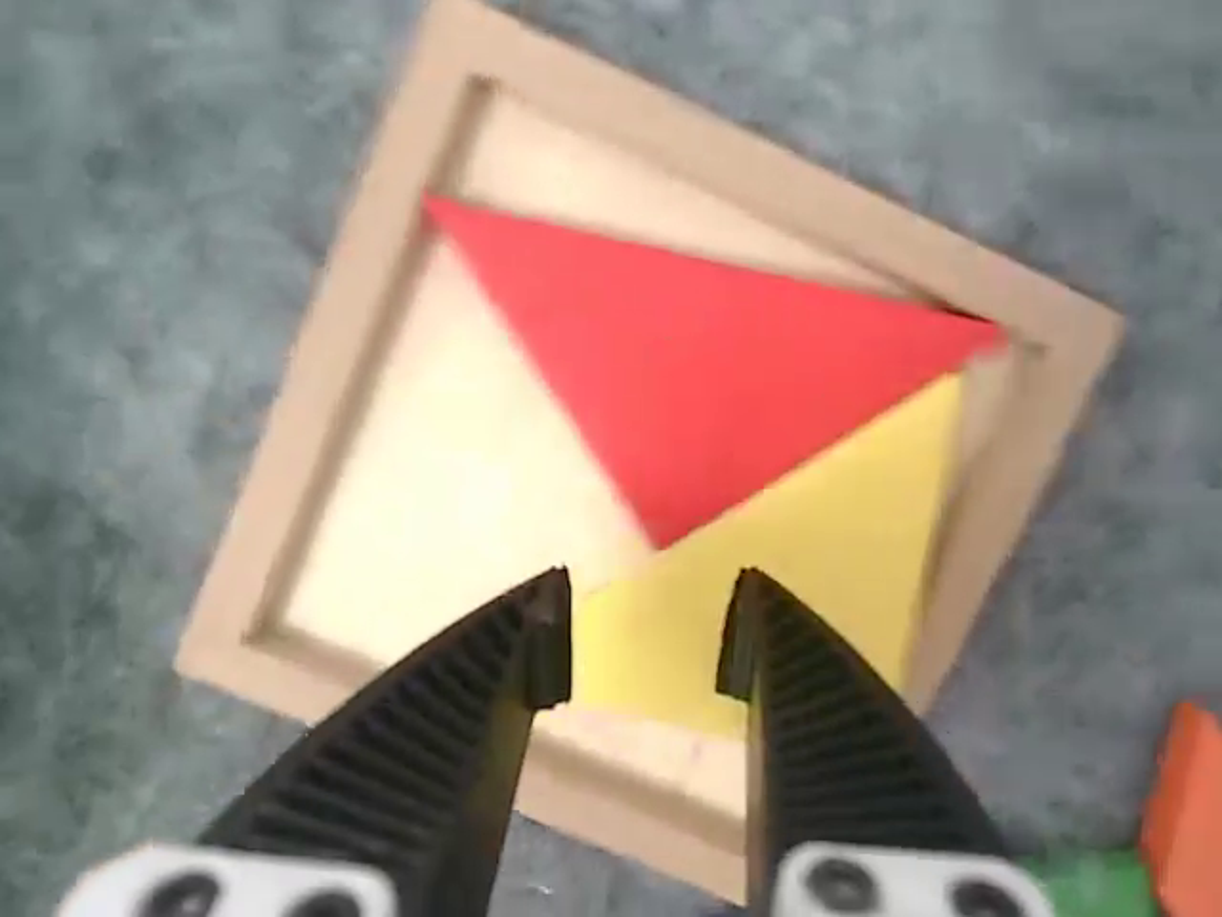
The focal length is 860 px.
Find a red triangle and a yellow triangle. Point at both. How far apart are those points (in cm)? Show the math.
Red triangle: pixel (707, 384), depth: about 14.6 cm
Yellow triangle: pixel (841, 528), depth: about 14.9 cm
Gap across the image: about 3.4 cm
Depth gap = 14.9 - 14.6 = 0.3 cm
Total distance = sqrt(gap across the image^2 + depth gap^2) = sqrt(3.4^2 + 0.3^2) = 3.4 cm
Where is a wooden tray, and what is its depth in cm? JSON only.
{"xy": [340, 352], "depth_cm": 14.2}
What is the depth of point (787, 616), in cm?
11.4
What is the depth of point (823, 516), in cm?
14.9
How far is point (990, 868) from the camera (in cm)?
7.5
